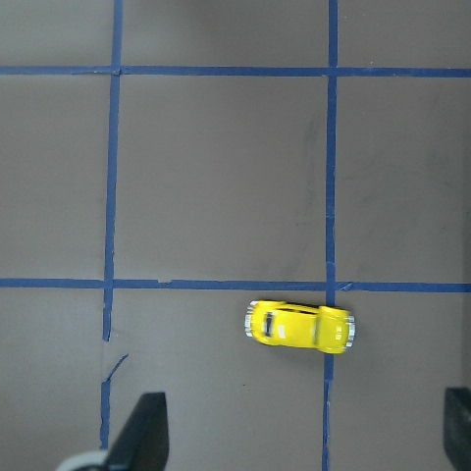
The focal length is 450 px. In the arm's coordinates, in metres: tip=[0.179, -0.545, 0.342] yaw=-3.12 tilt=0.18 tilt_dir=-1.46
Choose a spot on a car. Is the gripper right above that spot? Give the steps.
Car: pixel (277, 323)
Spot straight below the gripper: (287, 316)
Error right in the image ≈ -0.011 m
Error up in the image ≈ -0.007 m
Image right, in the arm's axes = (cos(yaw), sin(yaw)) = (cos(-3.12), sin(-3.12)) = (-1.000, -0.022)
Image up, in the arm's axes = (-sin(yaw), cos(yaw)) = (0.022, -1.000)
Move = error right · image right + error up · image up = -0.011 · (-1.000, -0.022) + (-0.007) · (0.022, -1.000) = (0.011, 0.007) m
Target = tip + move = (0.179, -0.545) + (0.011, 0.007) = (0.190, -0.538) m
Distance to move = √(0.011² + 0.007²) = 0.013 m
Lined up (within 0.02 m)? 0.013 < 0.02, so yes
